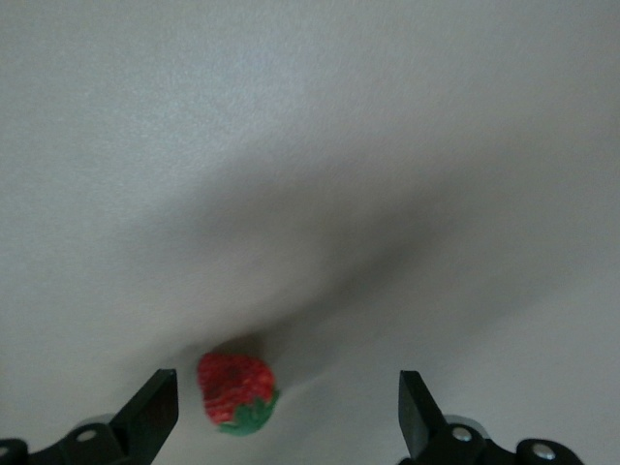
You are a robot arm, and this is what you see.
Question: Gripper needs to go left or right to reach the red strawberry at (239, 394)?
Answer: Left

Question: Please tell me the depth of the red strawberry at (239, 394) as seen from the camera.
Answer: About 0.153m

